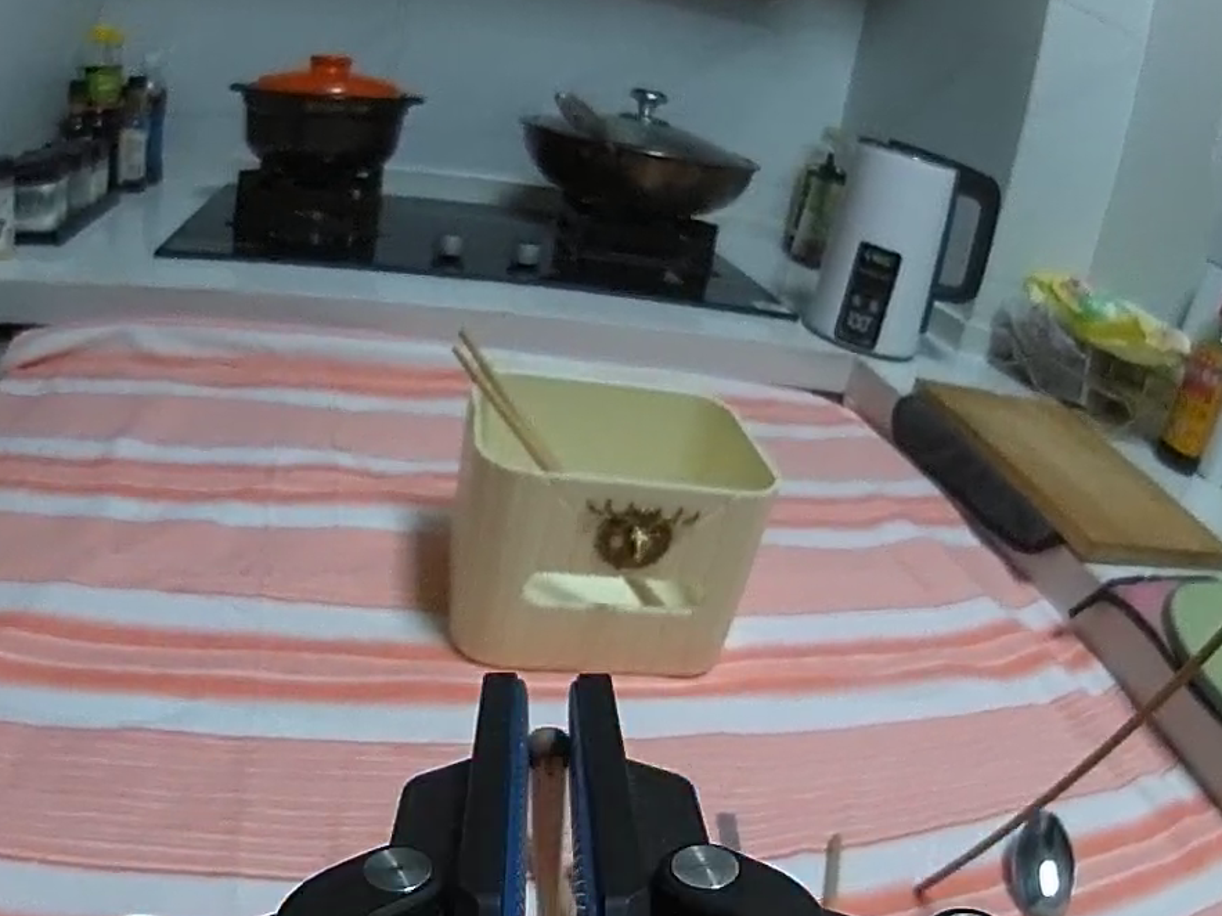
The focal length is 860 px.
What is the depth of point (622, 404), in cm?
53.7
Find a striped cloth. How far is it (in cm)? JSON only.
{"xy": [134, 656], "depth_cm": 41.8}
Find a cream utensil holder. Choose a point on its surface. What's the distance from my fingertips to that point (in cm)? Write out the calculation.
Where the fingertips would meet: pixel (537, 705), depth ≈ 13.1 cm
Cream utensil holder: pixel (612, 562), depth ≈ 43.8 cm
Forward = object depth - fingertip depth = 43.8 - 13.1 = 30.7 cm
Right of the fingertips ≈ 3.8 cm
Down from the fingertips ≈ 0.6 cm
Distance = √(forward² + right² + down²) = √(30.7² + 3.8² + 0.6²) = 30.9 cm
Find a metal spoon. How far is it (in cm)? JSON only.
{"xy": [1042, 862], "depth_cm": 35.5}
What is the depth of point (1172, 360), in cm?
81.2
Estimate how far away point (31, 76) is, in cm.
88.9
